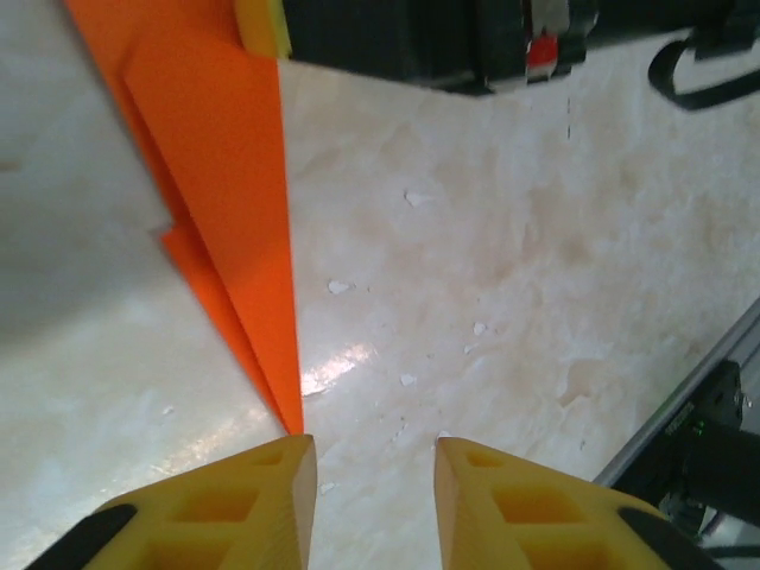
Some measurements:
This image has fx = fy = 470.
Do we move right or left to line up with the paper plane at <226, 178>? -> left
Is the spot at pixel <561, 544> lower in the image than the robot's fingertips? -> yes
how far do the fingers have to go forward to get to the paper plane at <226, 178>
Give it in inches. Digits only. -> 3.3
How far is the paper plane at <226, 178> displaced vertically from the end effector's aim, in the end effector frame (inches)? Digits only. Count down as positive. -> -1.5
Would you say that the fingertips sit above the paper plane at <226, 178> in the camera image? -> no
